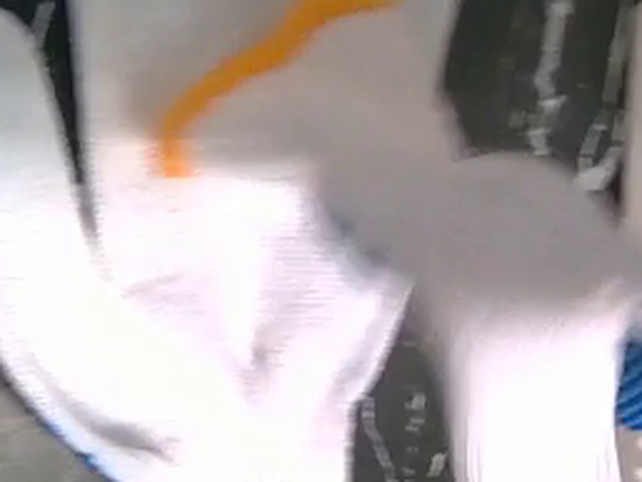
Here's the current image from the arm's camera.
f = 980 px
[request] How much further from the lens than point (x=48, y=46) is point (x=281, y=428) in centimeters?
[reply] about 5.2cm
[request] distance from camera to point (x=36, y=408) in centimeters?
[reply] about 21.9cm
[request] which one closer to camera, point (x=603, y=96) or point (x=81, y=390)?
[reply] point (x=81, y=390)
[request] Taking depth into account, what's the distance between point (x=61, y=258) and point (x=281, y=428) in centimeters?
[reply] about 7.9cm
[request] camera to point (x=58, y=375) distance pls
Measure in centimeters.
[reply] about 21.1cm
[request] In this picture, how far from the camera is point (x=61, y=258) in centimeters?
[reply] about 20.6cm
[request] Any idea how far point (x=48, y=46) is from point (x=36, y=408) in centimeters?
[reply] about 7.8cm
